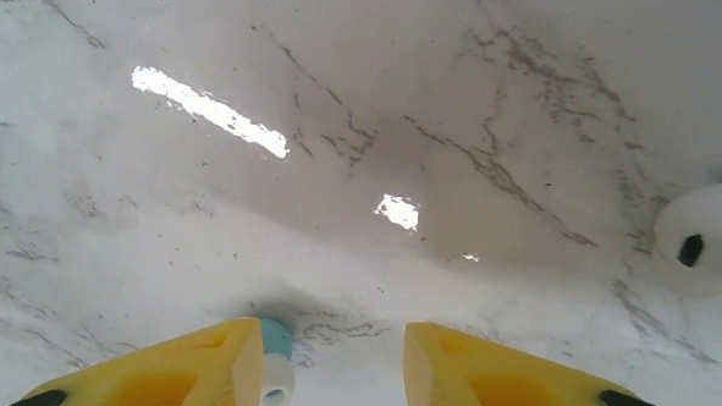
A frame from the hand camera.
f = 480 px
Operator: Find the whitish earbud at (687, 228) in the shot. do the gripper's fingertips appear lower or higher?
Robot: In the shot, the gripper's fingertips appear lower than the whitish earbud at (687, 228).
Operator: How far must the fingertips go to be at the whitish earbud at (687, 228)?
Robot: Close to 6.5 centimetres.
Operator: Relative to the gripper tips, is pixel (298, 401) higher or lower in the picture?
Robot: Pixel (298, 401) is lower in the picture.
